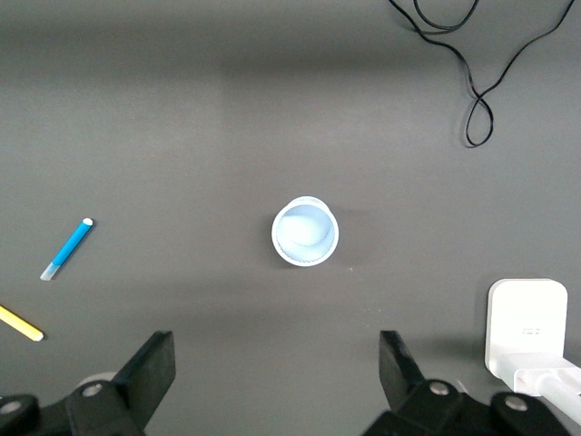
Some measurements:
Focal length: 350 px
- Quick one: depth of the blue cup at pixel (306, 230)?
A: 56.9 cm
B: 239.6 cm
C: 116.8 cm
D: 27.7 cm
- A
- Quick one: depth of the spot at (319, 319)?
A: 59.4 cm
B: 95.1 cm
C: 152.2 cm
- A
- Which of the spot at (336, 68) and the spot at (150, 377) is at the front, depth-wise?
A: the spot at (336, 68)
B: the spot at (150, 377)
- B
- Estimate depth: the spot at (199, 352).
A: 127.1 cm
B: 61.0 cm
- B
